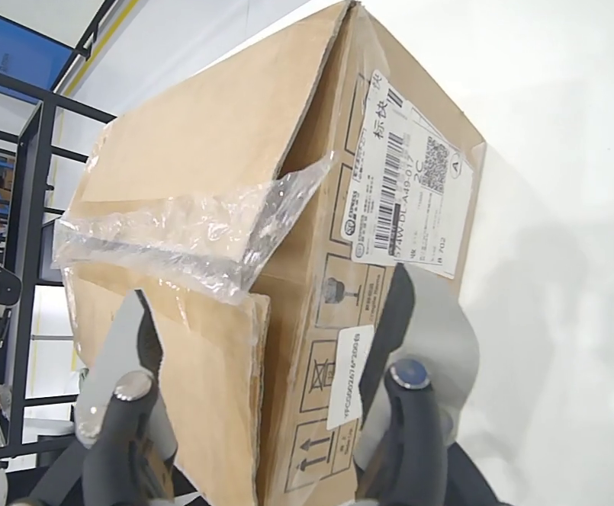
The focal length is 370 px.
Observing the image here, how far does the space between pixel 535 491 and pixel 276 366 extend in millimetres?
192

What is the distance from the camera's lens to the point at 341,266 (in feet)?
0.56

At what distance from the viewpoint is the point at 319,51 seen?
155 mm

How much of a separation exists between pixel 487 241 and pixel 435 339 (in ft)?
0.65

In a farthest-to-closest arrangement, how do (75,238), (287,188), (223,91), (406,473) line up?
(75,238) → (223,91) → (287,188) → (406,473)

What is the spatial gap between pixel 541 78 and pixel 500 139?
1.77 inches

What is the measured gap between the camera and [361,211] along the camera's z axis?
0.18m

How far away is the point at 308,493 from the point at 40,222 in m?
0.81

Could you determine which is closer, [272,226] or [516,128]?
[272,226]

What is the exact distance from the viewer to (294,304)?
16.0 centimetres

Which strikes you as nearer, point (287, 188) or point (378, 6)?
point (287, 188)

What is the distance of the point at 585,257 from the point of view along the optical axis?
0.22 m

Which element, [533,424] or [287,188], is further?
[533,424]

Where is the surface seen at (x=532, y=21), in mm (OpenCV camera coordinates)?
(156, -160, 258)

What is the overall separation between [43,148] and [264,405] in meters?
0.85

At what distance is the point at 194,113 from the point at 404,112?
0.406 feet

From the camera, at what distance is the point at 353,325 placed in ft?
0.60

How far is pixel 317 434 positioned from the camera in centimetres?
17.4

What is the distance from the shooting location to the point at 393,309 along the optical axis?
0.335ft

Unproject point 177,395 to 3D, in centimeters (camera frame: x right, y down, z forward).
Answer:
(-7.4, 8.4, 20.5)

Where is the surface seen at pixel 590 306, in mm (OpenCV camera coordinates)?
(166, 32, 217)

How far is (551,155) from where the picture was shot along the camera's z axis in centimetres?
24.1

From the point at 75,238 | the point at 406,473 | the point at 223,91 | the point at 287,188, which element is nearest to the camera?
the point at 406,473
